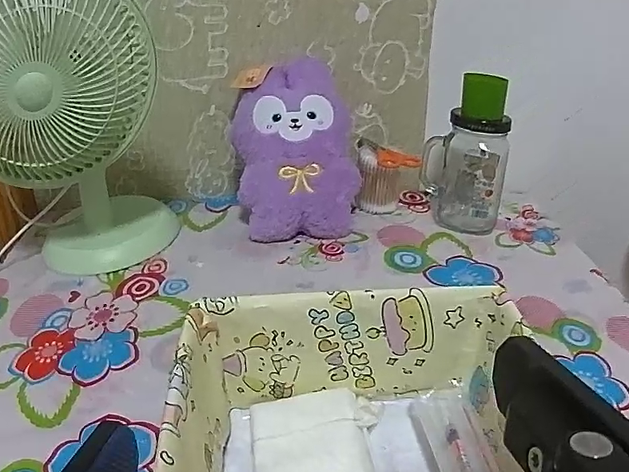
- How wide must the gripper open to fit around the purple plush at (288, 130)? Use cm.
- 12.3 centimetres.
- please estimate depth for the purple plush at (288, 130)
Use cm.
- 52.8 centimetres.
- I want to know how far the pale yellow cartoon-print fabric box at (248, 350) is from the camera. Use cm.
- 30.2 centimetres.
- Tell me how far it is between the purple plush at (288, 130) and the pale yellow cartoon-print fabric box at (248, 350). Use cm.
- 31.1 centimetres.
